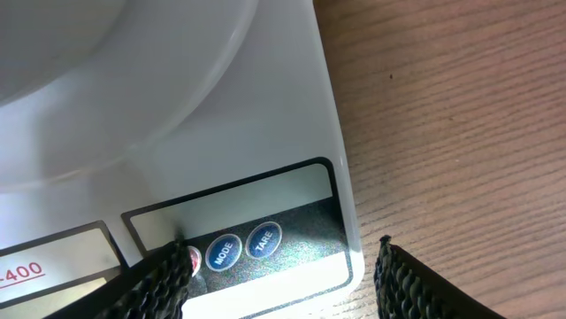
(1) lateral offset of the white scale @ x=292, y=115 from the gripper fingers, in centimetres?
Solution: Right: 0.3 centimeters
(2) distance left right from fingers to the red button @ x=195, y=259?
a) right: 2.9 centimeters b) left: 2.9 centimeters
Solution: b
(3) With 3 centimeters more along my pointing direction, would I still be short of the white scale @ x=292, y=115?
a) No b) Yes
Solution: a
